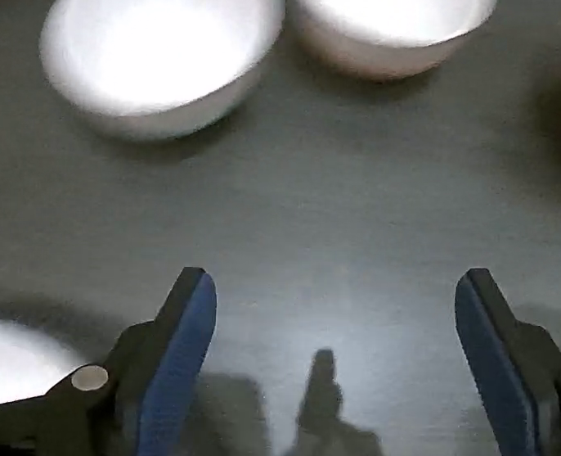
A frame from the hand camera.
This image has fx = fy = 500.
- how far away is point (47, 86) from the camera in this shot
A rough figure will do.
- ~30 cm
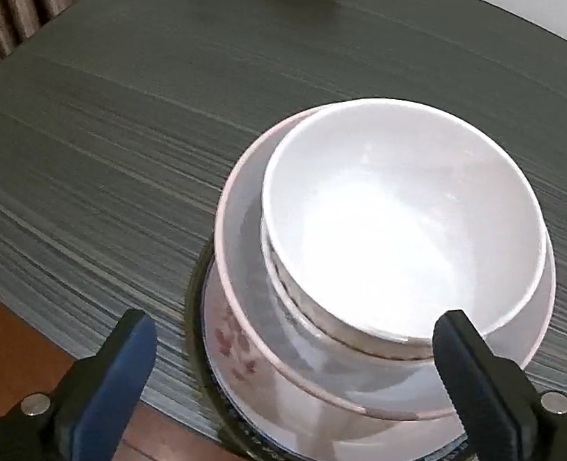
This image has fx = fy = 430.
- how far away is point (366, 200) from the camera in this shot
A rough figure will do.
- ~17 cm
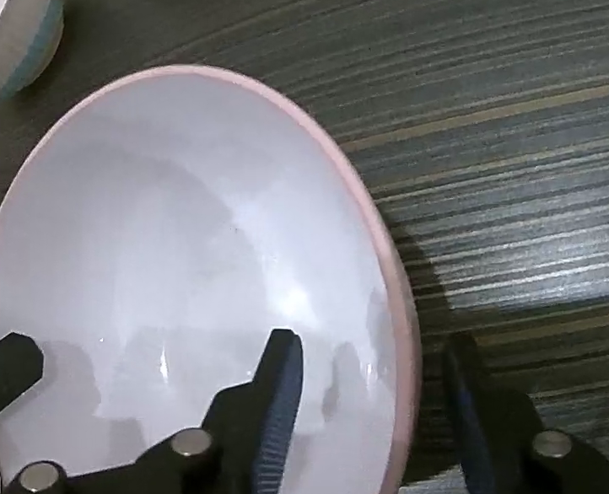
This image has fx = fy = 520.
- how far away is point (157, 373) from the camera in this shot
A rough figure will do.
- ~20 cm
